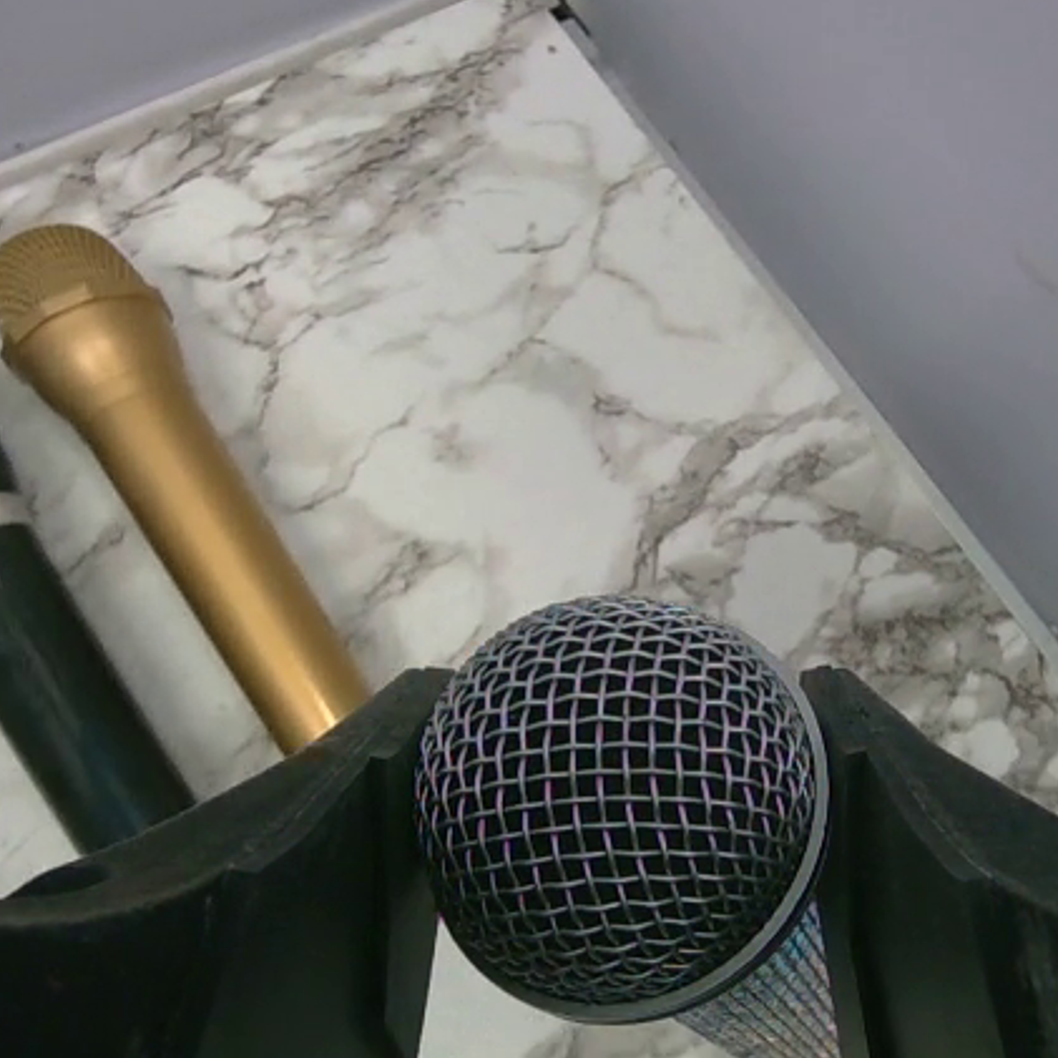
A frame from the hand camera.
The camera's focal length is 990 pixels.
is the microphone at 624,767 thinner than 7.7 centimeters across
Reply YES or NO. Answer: YES
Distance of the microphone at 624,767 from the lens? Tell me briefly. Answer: Around 10.3 centimeters.
